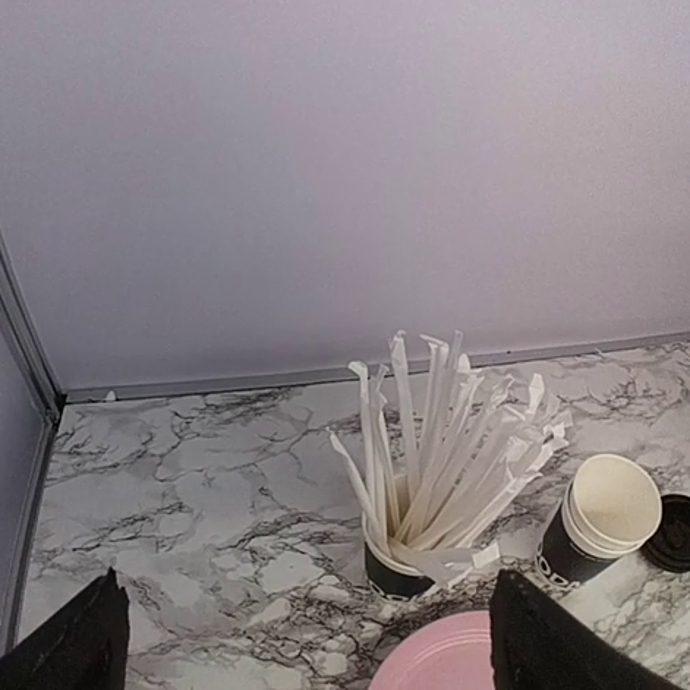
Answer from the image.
The fingertips would come level with the cup near <608, 513> after a forward move of 7.9 inches.
The in-plane displacement between the gripper axis and the pink plate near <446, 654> amounts to 4.7 inches right and 11.6 inches down.
Seen from the camera, the pink plate lies at a depth of 13.9 inches.
The left/right displacement of the cup near <608, 513> relative to the tool tip is 10.3 inches right.
